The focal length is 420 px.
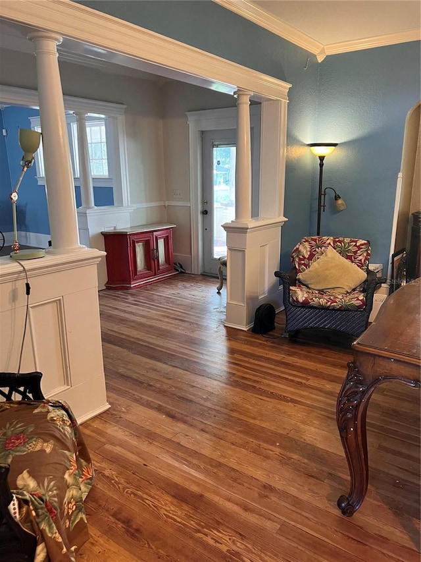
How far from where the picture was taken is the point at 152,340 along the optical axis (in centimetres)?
380

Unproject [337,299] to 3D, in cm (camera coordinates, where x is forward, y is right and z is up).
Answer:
(347, 106, -15)

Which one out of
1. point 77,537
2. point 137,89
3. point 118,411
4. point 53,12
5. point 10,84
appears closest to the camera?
point 77,537

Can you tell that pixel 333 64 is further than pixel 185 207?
No

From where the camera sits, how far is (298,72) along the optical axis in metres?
4.35

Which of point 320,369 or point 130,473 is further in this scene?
point 320,369

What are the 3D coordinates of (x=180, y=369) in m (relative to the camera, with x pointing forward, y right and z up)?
(3.26, -0.23, -0.69)

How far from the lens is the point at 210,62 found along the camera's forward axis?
3.20 meters

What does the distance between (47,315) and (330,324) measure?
89.1 inches

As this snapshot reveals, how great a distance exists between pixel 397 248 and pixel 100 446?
3.86m

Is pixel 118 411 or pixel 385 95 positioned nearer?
pixel 118 411

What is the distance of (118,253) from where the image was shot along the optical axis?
5410mm

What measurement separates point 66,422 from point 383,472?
1.59 metres

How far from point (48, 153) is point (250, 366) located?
6.87 feet

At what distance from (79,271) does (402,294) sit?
1828 mm

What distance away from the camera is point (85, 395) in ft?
8.43

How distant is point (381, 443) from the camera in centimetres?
235

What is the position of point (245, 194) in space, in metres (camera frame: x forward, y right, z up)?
(3.89, 0.33, 0.81)

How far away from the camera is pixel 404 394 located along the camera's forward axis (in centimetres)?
288

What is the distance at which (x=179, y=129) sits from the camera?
19.3ft

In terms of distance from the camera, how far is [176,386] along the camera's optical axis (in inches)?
118

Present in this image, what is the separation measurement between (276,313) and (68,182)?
2.87 meters

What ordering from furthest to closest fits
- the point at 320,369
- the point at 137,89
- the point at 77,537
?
the point at 137,89, the point at 320,369, the point at 77,537
